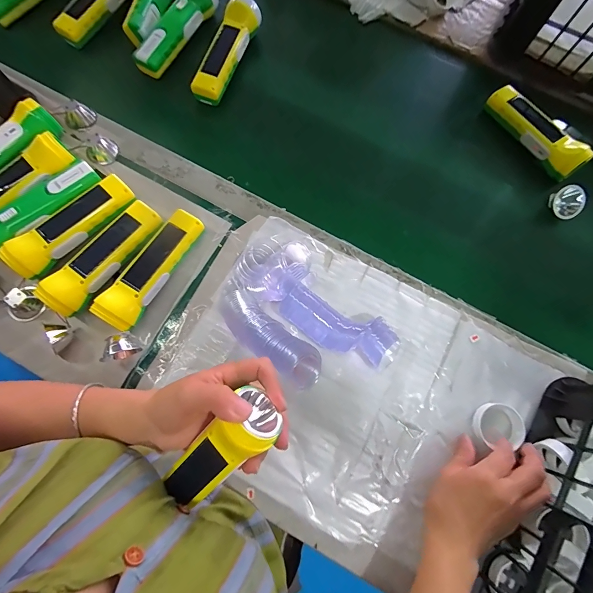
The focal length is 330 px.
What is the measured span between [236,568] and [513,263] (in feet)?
1.905

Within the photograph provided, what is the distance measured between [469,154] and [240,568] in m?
0.624

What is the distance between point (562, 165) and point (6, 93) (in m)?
0.771

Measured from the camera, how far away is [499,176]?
537 mm

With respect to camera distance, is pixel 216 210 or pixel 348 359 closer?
pixel 348 359

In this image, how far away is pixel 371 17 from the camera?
0.573 metres

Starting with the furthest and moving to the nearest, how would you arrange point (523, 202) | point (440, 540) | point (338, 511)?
point (523, 202) > point (338, 511) > point (440, 540)

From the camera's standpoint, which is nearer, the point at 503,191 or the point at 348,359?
the point at 348,359

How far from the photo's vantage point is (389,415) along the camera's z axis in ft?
1.294

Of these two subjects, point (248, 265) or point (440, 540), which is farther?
point (248, 265)

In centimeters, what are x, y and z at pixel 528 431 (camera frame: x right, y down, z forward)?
(27.2, 15.9, 38.6)

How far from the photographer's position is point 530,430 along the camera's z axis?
38.7cm

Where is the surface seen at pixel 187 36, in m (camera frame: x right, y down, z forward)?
(-0.177, -0.422, 0.534)

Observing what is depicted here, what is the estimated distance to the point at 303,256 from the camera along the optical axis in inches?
17.06

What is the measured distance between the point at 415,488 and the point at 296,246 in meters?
0.320

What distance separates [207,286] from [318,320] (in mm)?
155

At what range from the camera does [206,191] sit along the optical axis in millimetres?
463

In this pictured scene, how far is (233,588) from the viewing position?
224mm

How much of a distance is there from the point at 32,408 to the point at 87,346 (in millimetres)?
107

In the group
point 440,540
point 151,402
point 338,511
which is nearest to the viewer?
point 151,402

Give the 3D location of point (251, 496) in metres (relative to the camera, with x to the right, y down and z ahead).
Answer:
(-0.051, 0.225, 0.370)

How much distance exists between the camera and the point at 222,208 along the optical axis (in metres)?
0.459

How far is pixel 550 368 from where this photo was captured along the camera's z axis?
0.412m
